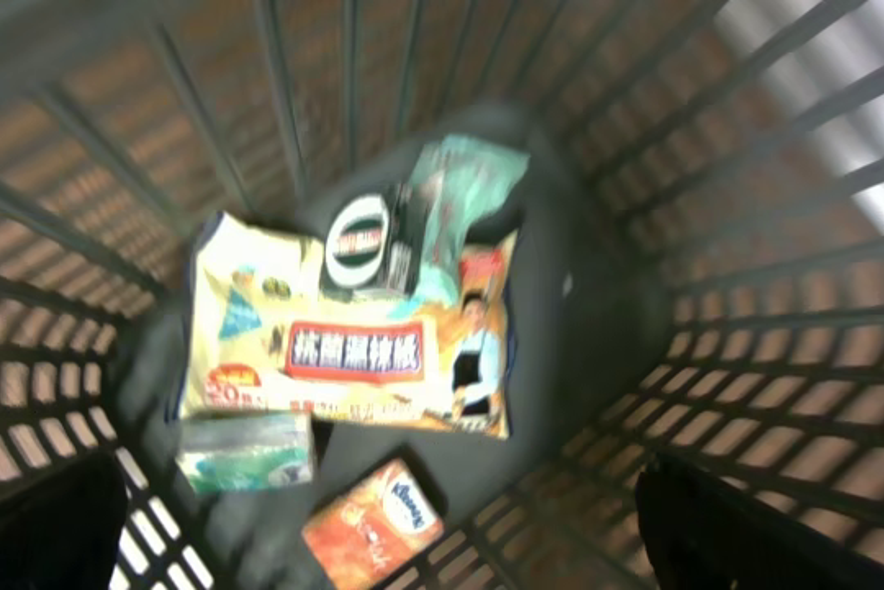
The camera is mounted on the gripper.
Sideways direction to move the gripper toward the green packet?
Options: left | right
left
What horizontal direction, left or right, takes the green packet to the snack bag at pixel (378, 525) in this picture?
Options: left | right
right
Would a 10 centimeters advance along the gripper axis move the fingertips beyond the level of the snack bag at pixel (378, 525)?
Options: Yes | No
No
